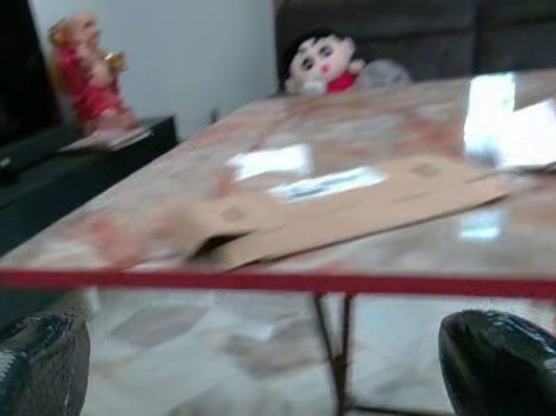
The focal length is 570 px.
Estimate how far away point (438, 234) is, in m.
0.428
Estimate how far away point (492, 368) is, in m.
0.081
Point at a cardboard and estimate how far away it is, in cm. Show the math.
Position in the image: (244, 227)
Edges: (177, 243), (493, 176)
Apparent size = sqrt((493 - 177)^2 + (243 - 176)^2) = 323 px
Actual size: about 28.3 cm
Distance from the camera = focal length * actual size / apparent size = 570 * 28.3 / 323 = 49.9 cm
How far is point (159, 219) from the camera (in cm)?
57.0
